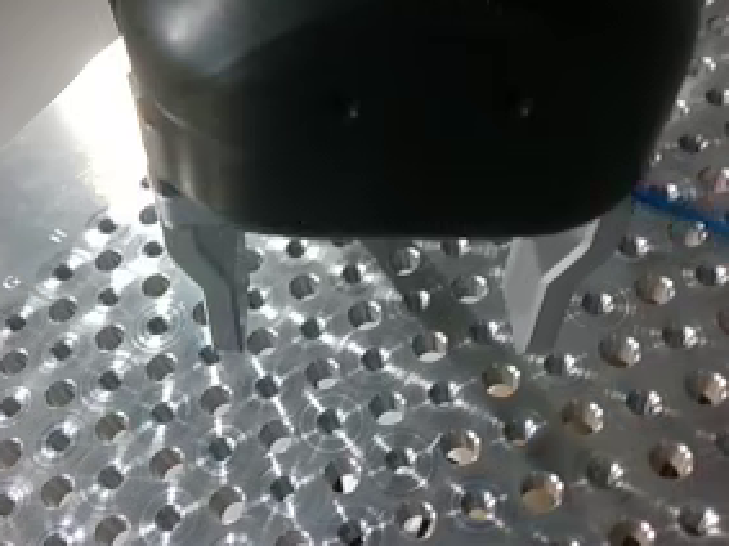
| d_depth(the surface at (x=39, y=132), the surface at (x=37, y=387)) (millimeters) | 62 |
| d_depth(the surface at (x=109, y=410), the surface at (x=676, y=524)) (millimeters) | 36 |
| d_depth(the surface at (x=19, y=346), the surface at (x=207, y=544)) (millimeters) | 41 |
| depth to the surface at (x=390, y=245) (millimeters) | 218 |
